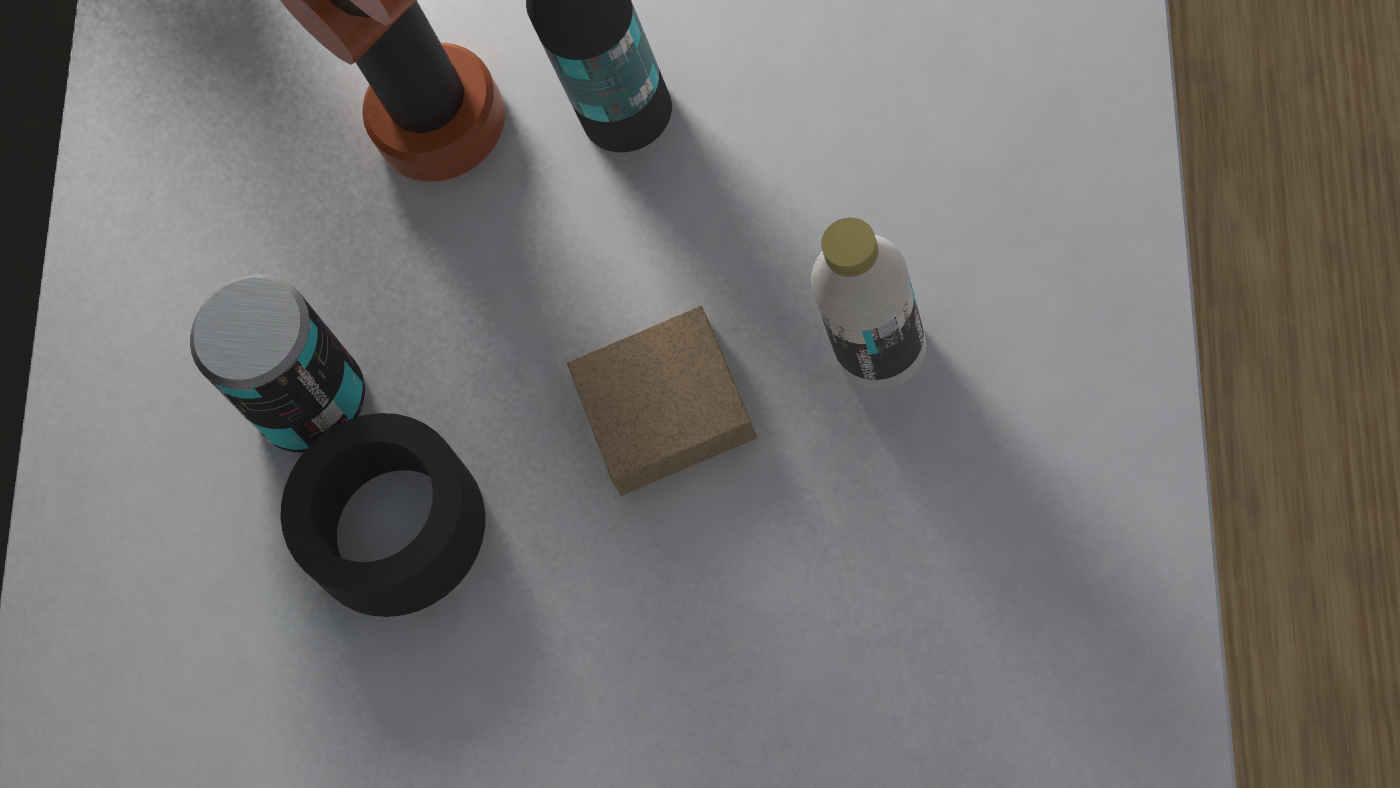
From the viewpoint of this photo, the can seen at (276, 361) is 1.4 meters away.
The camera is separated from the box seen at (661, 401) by 1.4 meters.
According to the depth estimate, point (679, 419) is 1.4 meters from the camera.
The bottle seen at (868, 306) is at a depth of 1.3 meters.
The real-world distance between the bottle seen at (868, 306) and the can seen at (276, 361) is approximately 0.3 meters.
